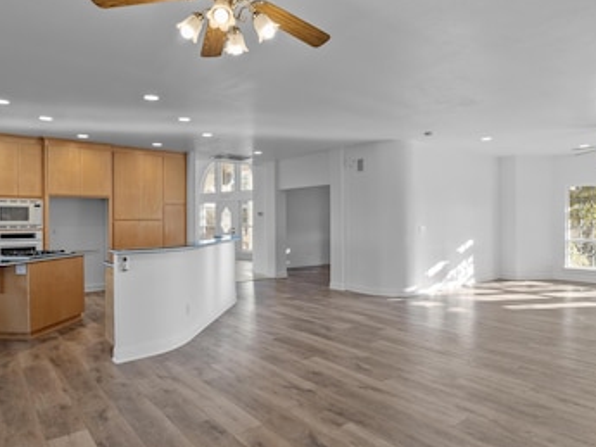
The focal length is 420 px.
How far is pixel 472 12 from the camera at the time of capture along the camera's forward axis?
3.03 metres

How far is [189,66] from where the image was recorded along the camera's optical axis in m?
3.83

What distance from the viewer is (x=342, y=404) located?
3126 mm

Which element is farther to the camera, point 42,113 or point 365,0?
point 42,113

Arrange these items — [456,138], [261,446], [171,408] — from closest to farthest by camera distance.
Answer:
[261,446] → [171,408] → [456,138]

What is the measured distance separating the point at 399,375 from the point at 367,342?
1053 mm

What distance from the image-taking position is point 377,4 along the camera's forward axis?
287 cm

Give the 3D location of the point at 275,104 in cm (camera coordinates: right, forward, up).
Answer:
(-29, 519, 141)

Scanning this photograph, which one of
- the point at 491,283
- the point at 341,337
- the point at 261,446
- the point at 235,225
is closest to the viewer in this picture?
the point at 261,446

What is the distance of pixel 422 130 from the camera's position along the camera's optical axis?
23.1 feet

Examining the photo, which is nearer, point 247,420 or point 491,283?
point 247,420

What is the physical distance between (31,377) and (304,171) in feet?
23.1

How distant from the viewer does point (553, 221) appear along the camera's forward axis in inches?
402

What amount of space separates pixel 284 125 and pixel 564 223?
24.5ft

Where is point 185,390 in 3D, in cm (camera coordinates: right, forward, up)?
(-93, 334, -138)

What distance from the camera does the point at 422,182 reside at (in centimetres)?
840

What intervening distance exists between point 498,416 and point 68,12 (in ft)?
13.2

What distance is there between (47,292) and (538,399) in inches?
210

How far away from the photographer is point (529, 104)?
5440 mm

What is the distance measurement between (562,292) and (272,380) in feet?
23.1

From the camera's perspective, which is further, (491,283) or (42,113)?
(491,283)

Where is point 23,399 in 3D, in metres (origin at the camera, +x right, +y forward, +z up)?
(-2.16, 3.12, -1.39)

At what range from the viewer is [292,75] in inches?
164
